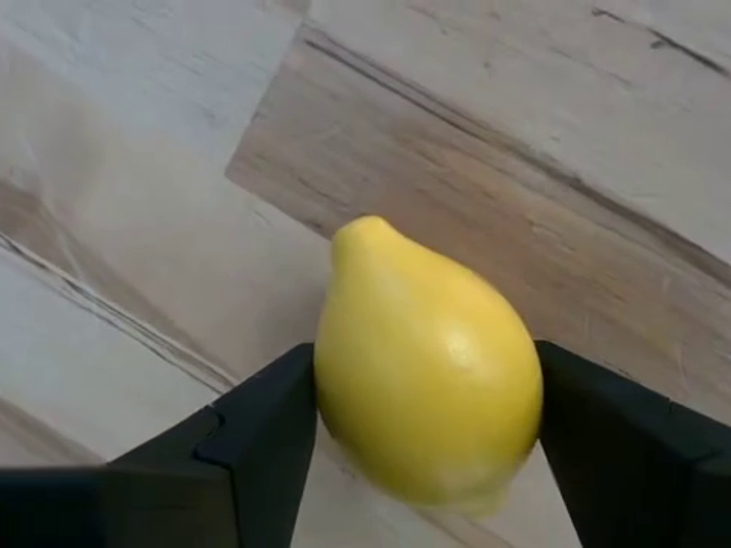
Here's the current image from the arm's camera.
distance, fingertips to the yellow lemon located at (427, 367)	2 cm
